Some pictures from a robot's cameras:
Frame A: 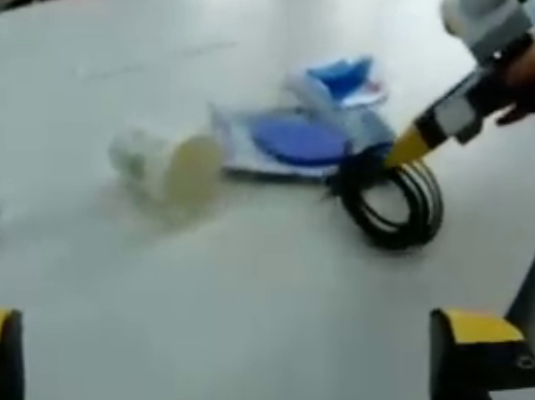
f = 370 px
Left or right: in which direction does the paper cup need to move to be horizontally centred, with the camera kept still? Right.
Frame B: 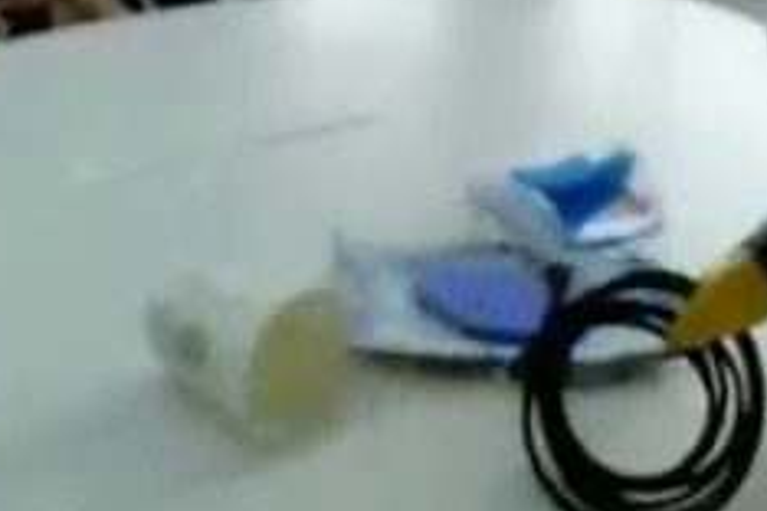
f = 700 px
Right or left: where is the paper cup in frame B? Left.
